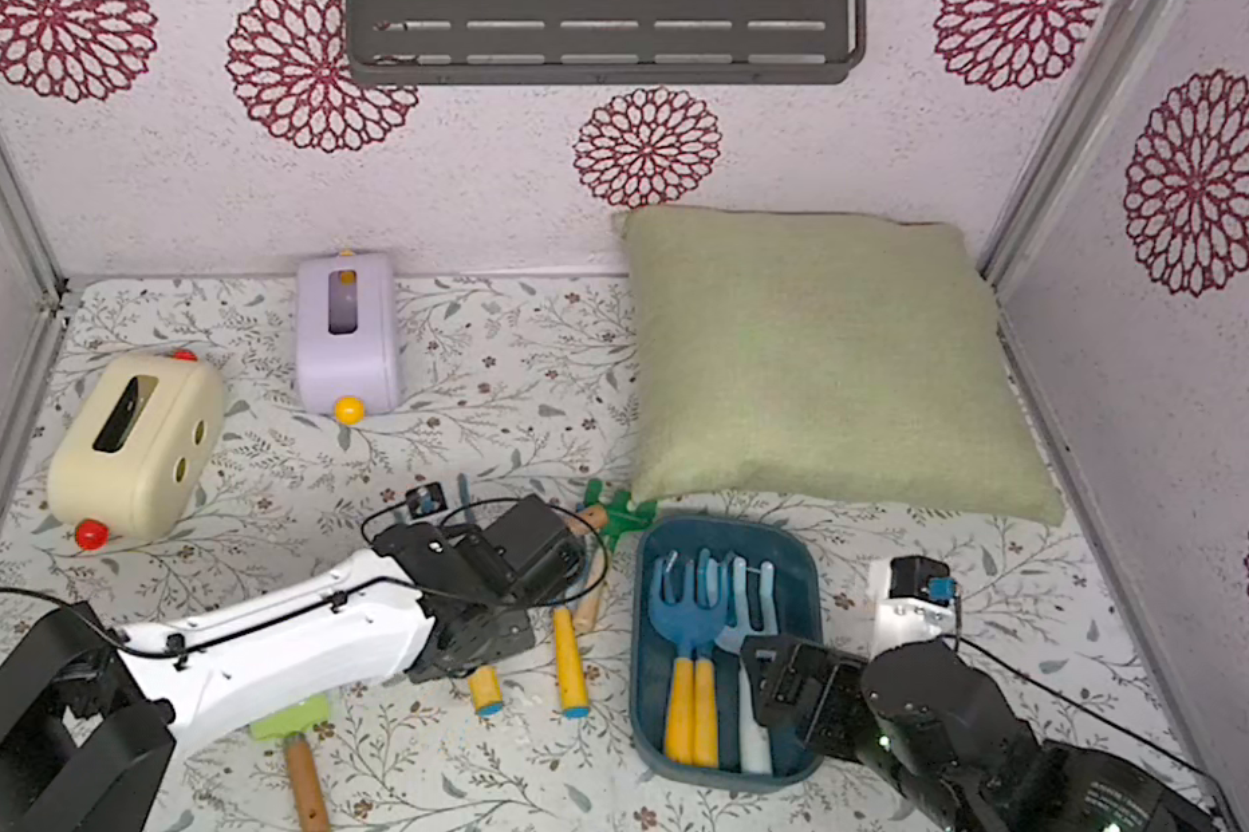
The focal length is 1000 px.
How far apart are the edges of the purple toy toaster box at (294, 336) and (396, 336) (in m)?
0.110
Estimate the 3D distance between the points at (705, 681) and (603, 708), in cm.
9.4
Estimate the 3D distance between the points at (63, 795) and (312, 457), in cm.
64.2
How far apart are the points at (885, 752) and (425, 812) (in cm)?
39.1
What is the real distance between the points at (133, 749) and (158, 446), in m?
0.560
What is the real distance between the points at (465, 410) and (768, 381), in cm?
33.1
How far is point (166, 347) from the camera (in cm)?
116.6
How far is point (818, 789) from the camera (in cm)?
85.5
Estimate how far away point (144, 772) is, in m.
0.437
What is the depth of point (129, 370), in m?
1.026
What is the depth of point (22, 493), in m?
1.055
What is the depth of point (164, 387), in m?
1.008
